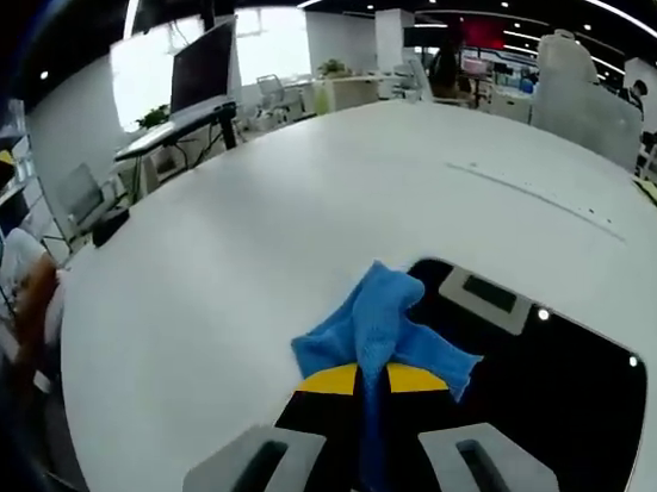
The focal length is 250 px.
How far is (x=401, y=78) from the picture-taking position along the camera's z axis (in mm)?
3181

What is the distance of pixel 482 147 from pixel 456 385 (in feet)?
1.46

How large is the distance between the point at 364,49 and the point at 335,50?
0.88 m

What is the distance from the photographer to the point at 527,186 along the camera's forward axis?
26.0 centimetres

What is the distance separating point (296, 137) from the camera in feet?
1.69

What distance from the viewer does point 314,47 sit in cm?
409.9

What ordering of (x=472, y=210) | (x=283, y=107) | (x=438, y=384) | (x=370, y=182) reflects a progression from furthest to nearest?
(x=283, y=107), (x=370, y=182), (x=472, y=210), (x=438, y=384)

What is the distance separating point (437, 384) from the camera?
0.08m

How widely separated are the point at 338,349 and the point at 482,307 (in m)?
0.10

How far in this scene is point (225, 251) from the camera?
234 millimetres

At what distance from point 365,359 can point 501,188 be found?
28.6cm

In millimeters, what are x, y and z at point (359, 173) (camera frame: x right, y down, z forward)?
(40, -97, 324)

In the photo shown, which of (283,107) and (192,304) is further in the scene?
(283,107)

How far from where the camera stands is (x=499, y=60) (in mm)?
3549

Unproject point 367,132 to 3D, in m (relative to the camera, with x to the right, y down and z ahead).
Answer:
(0.076, -0.236, 0.481)

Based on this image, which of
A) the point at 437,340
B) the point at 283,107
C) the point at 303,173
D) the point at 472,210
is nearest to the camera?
the point at 437,340

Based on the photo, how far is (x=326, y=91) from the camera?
3.22 meters

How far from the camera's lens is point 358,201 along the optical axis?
0.876ft

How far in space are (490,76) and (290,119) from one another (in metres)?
3.12

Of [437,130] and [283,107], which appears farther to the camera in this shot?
[283,107]

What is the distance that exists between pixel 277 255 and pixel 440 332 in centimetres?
14.6

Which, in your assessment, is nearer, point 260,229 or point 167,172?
point 260,229

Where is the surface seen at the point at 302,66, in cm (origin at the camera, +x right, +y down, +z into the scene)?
(-65.9, -367.1, 417.5)
